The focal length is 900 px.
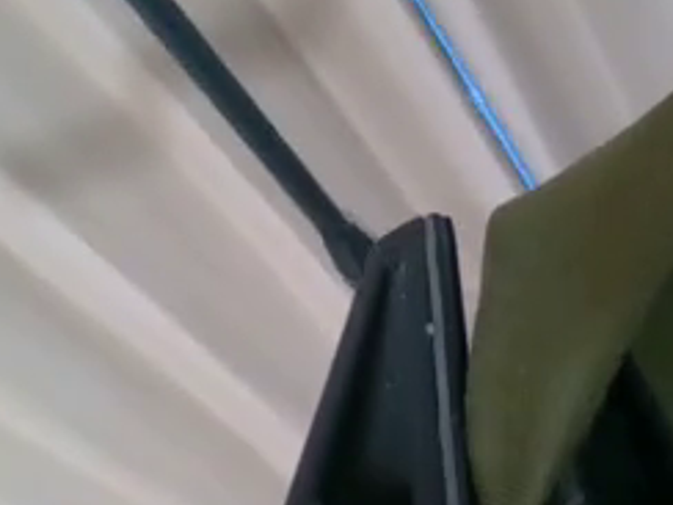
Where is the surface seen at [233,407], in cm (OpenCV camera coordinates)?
(-12.4, 18.8, 109.5)

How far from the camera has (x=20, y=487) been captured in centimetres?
114.5

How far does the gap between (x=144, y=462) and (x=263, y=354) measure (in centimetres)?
24.0

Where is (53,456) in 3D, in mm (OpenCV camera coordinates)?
(-339, 247, 1096)

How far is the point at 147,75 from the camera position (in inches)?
30.49

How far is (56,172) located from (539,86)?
451 millimetres

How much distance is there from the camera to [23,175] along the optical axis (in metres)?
0.824

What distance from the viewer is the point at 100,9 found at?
743 millimetres

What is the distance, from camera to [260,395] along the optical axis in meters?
1.060

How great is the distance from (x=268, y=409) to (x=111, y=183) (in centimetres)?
35.1

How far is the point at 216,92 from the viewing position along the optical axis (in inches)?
20.00

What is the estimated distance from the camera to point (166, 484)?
46.71 inches

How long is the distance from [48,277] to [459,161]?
1.419ft

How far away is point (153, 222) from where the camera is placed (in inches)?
35.86

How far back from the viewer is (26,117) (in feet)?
2.642

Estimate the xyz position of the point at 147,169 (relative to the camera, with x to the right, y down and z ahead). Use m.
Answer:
(-0.181, -0.080, 0.888)
